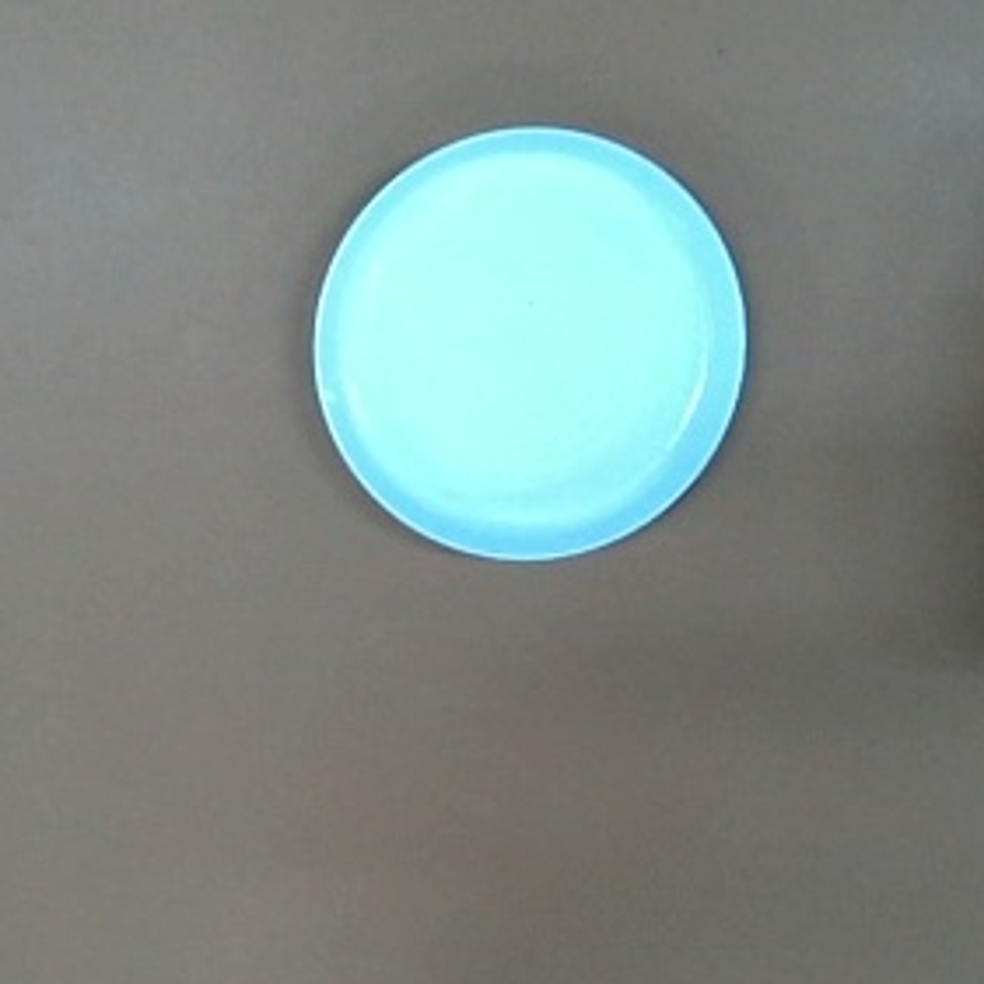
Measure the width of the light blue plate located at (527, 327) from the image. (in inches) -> approx. 7in
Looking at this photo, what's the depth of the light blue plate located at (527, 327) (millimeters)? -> approx. 598mm
